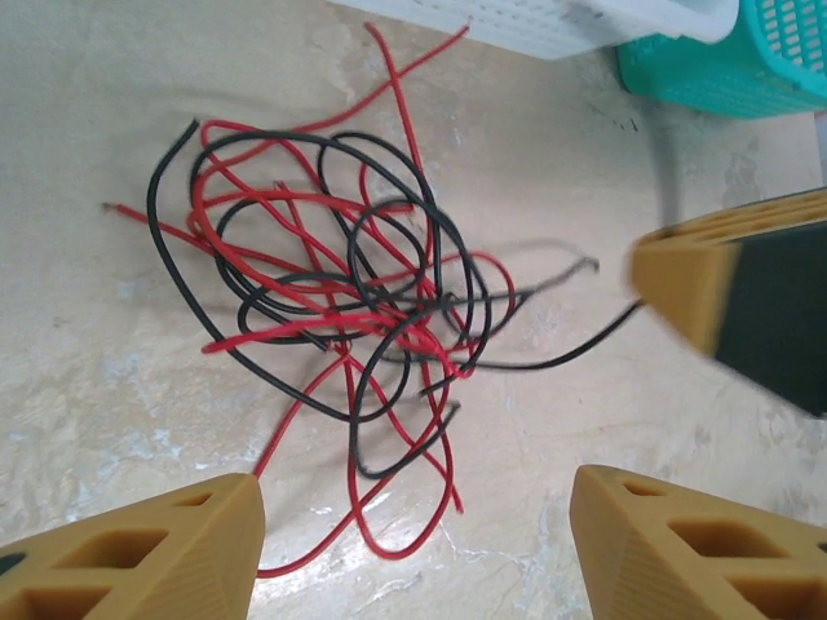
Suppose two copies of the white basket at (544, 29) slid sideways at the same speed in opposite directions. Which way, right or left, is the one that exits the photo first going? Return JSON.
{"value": "right"}
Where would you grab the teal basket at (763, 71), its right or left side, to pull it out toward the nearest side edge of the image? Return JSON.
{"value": "right"}
